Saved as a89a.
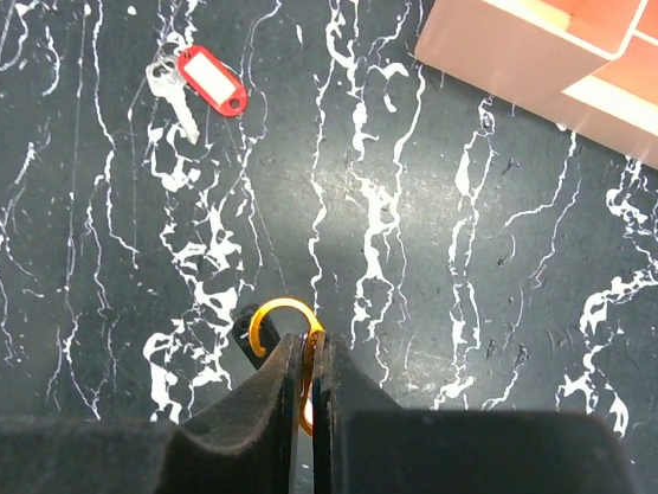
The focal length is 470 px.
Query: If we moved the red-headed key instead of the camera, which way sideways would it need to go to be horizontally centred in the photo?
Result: right
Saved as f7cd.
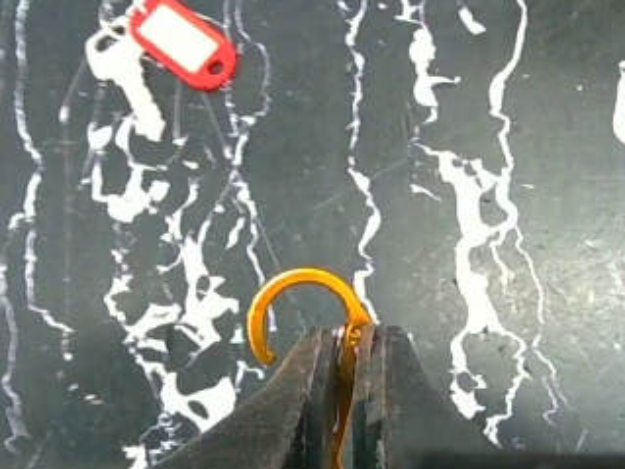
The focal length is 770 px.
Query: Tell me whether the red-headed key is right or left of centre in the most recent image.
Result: left
